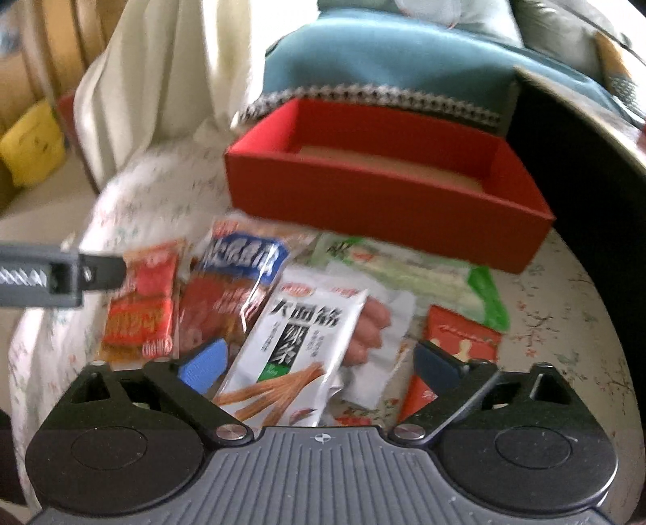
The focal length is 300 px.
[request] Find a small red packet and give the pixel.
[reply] (460,339)
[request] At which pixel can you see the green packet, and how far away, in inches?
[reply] (480,291), 8.9 inches
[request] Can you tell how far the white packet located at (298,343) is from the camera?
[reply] About 6.5 inches.
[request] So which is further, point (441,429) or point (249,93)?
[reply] Point (249,93).
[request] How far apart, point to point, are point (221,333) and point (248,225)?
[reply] About 3.9 inches.
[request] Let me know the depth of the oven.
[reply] Not in view.
